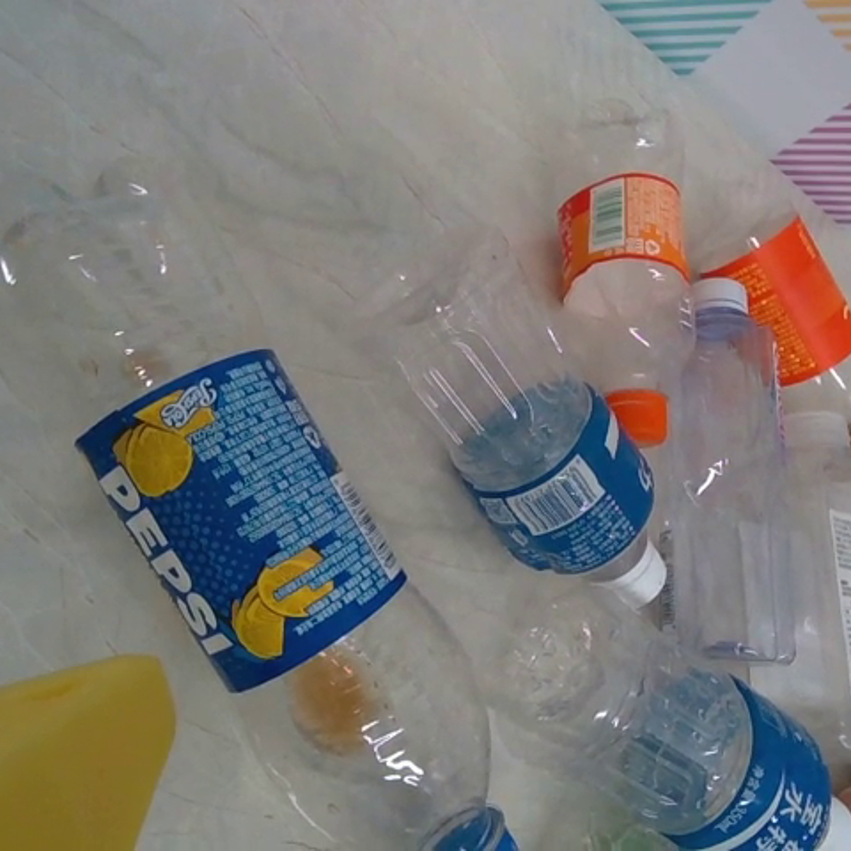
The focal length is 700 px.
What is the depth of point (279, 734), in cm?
21.3
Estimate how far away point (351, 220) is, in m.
0.280
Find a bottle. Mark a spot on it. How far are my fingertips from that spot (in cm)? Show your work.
Where the fingertips would meet: at (518, 691), depth ≈ 9.3 cm
Bottle: at (217, 470), depth ≈ 17.0 cm
Forward = object depth - fingertip depth = 17.0 - 9.3 = 7.7 cm
Right of the fingertips ≈ -7.3 cm
Down from the fingertips ≈ -2.5 cm
Straight-line distance = sqrt(forward^2 + right^2 + down^2) = sqrt(7.7^2 + (-7.3)^2 + (-2.5)^2) = 10.9 cm
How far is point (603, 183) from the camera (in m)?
0.302
